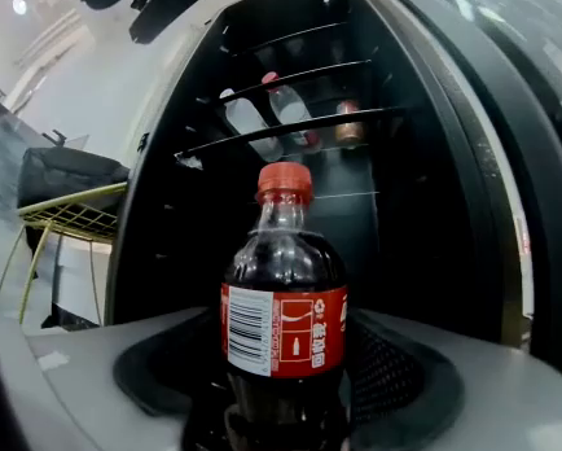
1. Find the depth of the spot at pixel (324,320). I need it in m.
0.068
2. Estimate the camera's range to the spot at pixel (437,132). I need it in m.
0.112
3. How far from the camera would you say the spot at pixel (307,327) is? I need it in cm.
6.5
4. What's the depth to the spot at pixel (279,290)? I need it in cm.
6.3
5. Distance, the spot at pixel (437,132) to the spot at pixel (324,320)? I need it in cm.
14.9
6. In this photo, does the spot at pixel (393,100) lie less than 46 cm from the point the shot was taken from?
Yes
